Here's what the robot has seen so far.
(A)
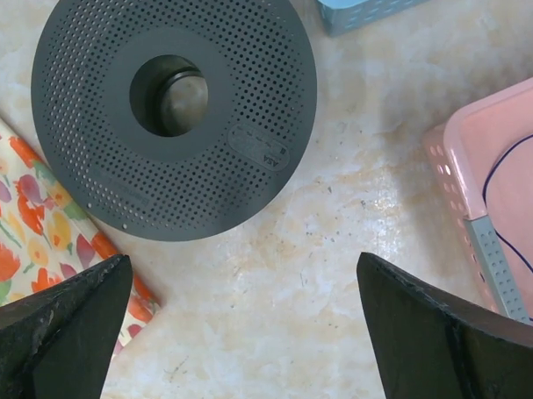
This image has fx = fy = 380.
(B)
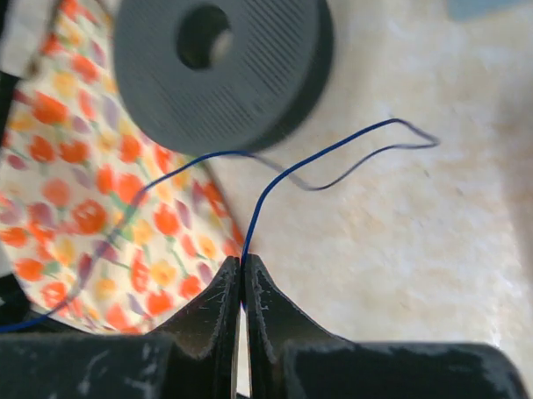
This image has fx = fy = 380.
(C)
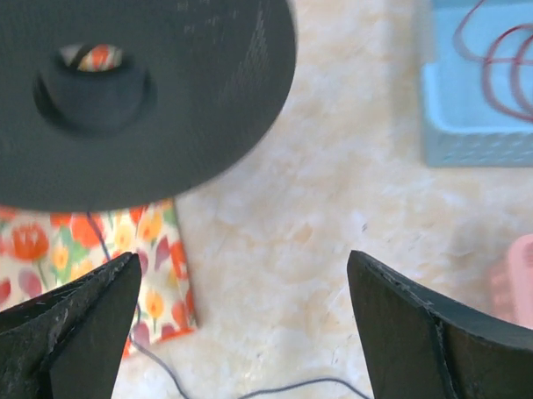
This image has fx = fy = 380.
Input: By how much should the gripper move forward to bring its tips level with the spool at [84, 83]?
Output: 0.074 metres.
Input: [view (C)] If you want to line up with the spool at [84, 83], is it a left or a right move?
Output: Left.
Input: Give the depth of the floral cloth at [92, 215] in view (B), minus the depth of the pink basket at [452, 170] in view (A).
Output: 0.209 metres.
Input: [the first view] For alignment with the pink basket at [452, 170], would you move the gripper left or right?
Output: Right.
